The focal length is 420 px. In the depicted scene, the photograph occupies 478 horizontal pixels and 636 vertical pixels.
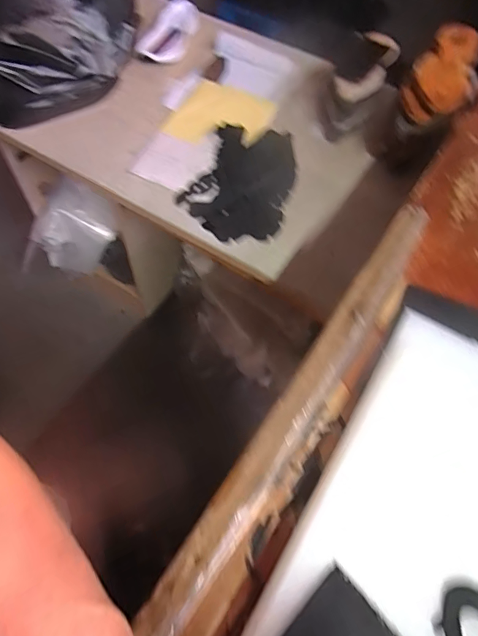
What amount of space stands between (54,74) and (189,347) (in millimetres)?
830

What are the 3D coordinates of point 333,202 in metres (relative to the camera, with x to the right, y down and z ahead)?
(0.181, -0.224, 0.811)

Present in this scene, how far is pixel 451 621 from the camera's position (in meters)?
0.346

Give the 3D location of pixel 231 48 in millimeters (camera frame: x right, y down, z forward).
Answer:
(-19, -702, 1061)

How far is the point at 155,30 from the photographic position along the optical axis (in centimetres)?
106.3

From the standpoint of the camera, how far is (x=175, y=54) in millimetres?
1040

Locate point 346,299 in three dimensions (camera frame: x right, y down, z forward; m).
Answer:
(0.125, -0.022, 0.496)

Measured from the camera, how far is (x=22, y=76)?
2.614ft

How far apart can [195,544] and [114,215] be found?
105.1 cm

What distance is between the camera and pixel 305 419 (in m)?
0.445

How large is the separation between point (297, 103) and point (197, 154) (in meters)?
0.297

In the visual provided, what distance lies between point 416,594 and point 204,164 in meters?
0.771

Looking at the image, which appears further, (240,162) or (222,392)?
(222,392)

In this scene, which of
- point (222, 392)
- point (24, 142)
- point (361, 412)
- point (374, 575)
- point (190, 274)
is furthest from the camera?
point (190, 274)

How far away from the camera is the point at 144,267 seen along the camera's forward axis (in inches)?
53.77

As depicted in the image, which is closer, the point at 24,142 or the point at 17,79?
the point at 17,79

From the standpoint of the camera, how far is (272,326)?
1.184 m

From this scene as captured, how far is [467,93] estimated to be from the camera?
0.797 metres

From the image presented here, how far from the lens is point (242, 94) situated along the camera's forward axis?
98.6cm

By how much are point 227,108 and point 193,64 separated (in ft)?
0.711

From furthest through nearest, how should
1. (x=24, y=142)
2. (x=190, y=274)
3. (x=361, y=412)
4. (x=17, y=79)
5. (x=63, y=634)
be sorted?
(x=190, y=274)
(x=24, y=142)
(x=17, y=79)
(x=361, y=412)
(x=63, y=634)

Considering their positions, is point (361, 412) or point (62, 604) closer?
point (62, 604)

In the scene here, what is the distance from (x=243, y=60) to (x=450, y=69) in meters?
0.504
